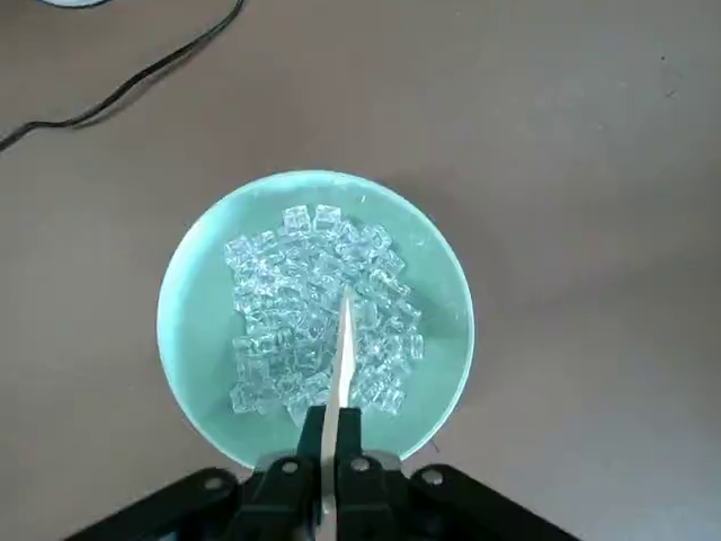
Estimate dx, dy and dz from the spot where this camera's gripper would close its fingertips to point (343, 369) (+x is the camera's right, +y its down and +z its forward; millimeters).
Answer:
(1, -16, 17)

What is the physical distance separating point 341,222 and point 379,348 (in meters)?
0.097

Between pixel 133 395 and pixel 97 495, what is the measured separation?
10.2 centimetres

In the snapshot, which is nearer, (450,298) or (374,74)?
(450,298)

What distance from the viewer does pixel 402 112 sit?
0.354 metres

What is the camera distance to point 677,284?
0.357m

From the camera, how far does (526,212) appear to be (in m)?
0.357

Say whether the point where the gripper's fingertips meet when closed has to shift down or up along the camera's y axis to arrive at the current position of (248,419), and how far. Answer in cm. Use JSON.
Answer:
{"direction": "down", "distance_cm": 4.8}

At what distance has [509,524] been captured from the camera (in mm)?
85

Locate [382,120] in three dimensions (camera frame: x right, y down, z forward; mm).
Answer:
(17, -124, 355)

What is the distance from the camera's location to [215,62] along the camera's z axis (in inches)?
14.04

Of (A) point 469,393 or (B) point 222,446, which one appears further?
(A) point 469,393

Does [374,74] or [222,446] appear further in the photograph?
[374,74]

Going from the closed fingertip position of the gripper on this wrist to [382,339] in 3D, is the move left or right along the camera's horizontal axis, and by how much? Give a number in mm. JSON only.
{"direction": "right", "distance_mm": 24}

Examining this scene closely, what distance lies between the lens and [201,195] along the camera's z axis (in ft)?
1.200

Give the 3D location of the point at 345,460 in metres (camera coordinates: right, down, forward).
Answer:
(-0.004, 0.048, 0.111)

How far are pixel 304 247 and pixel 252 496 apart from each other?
23.2cm

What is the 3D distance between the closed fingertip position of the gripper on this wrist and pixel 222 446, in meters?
0.159

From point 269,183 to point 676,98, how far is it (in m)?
0.328

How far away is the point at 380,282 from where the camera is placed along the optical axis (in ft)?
1.055

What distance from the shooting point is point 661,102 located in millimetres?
345

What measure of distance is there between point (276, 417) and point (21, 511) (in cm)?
28.3

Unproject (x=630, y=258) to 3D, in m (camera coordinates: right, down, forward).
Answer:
(0.221, -0.011, 0.357)

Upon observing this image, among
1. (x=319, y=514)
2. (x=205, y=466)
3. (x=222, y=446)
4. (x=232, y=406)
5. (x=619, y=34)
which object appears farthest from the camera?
(x=205, y=466)

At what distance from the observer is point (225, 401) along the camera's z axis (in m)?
0.301

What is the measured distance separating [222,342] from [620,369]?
324 millimetres

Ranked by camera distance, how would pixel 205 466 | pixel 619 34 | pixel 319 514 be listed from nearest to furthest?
pixel 319 514
pixel 619 34
pixel 205 466
